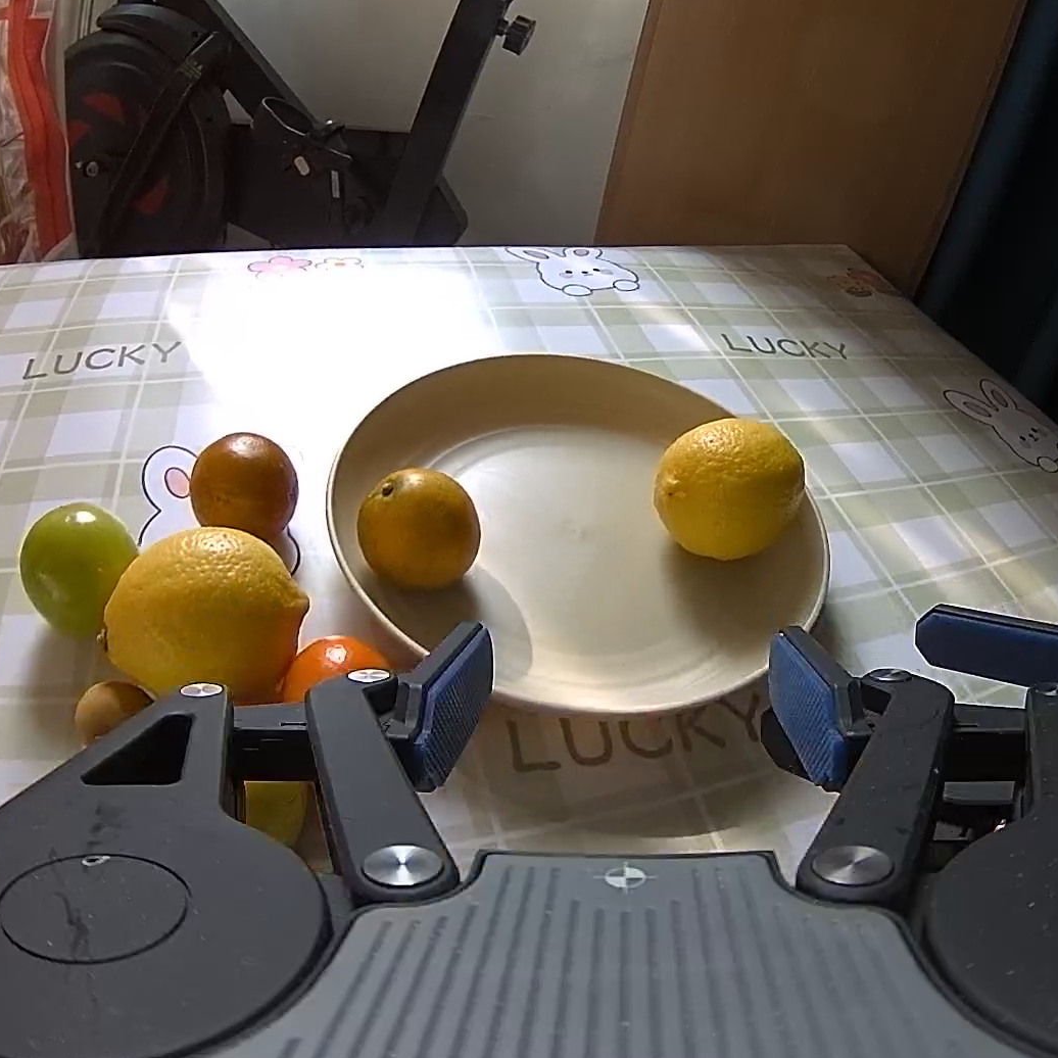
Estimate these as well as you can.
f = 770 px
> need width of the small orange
4.2 cm.
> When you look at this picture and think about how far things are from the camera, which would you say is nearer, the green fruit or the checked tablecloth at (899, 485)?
The green fruit.
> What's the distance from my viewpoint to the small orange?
24.5 cm.
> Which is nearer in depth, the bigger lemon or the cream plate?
The bigger lemon.
